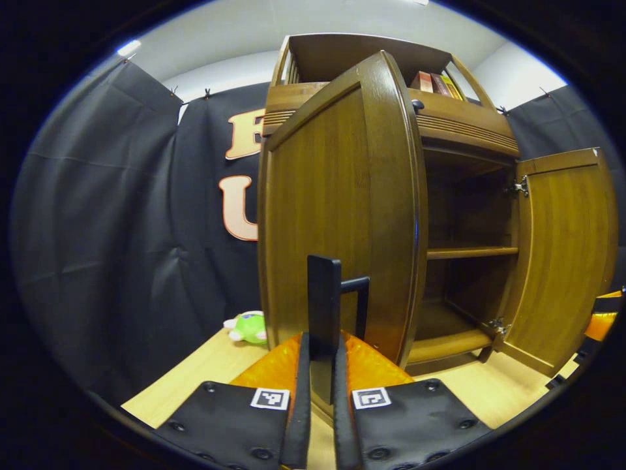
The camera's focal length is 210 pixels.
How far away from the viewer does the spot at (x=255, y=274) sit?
~0.847 m
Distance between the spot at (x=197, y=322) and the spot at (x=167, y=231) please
~0.489 m
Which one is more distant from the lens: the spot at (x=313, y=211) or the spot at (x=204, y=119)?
the spot at (x=204, y=119)
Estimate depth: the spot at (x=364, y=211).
~0.159 m
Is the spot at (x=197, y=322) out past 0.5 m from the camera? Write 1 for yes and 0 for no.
1
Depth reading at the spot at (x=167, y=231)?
~0.742 m
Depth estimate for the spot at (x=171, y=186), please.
~0.764 m
